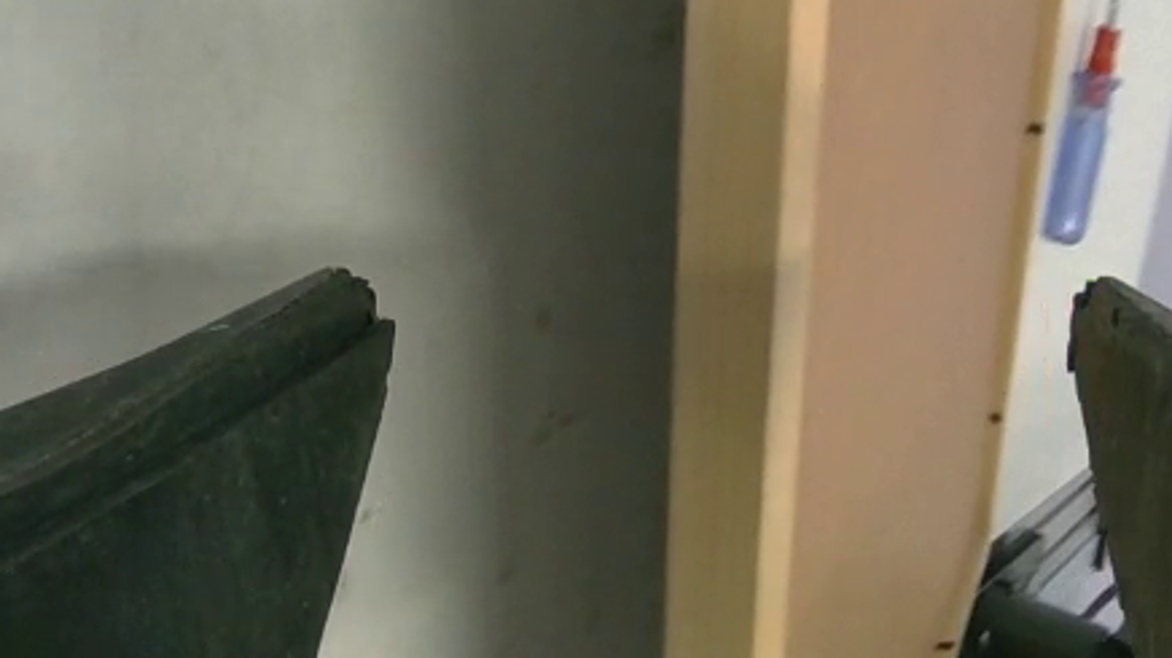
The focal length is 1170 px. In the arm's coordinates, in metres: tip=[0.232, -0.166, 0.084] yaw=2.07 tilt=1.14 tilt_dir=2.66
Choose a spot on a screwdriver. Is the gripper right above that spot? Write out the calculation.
Screwdriver: at (1095, 79)
Spot straight below the gripper: (319, 185)
Error right in the picture: about 0.417 m
Error up in the picture: about -0.085 m, after correcting for the viewing angle (in raw pixels, the point is above the landing spot)
Picture right, in the arm's axes = (cos(yaw), sin(yaw)) = (cos(2.07), sin(2.07)) = (-0.479, 0.878)
Picture up, in the arm's axes = (-sin(yaw), cos(yaw)) = (-0.878, -0.479)
Move = error right * picture right + error up * picture up = 0.417 * (-0.479, 0.878) + (-0.085) * (-0.878, -0.479) = (-0.125, 0.407) m
Target = tip + move = (0.232, -0.166) + (-0.125, 0.407) = (0.107, 0.241) m
Length of the move = sqrt((-0.125)^2 + 0.407^2) = 0.426 m
Lined up (within 0.02 m)? 0.426 >= 0.02, so no
